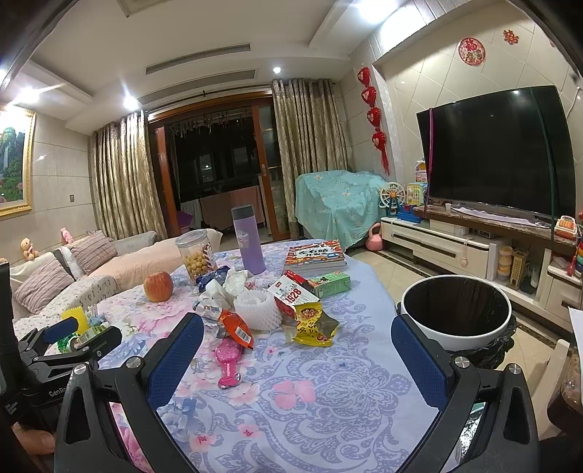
Depth check: is the black liner seen at (455, 309) in front of the TV stand seen at (473, 240) from the camera's point of view? True or false?
Answer: true
Need to know the nearer one: pixel (337, 84) or the yellow wrapper seen at (313, 322).
Answer: the yellow wrapper seen at (313, 322)
For this image, determine the depth of pixel (381, 379). Answer in meters. No need to be exact.
Answer: 0.22 meters
At what distance from the camera does pixel (190, 213) appear (meters)? No need to be exact.
Answer: 3.62 meters
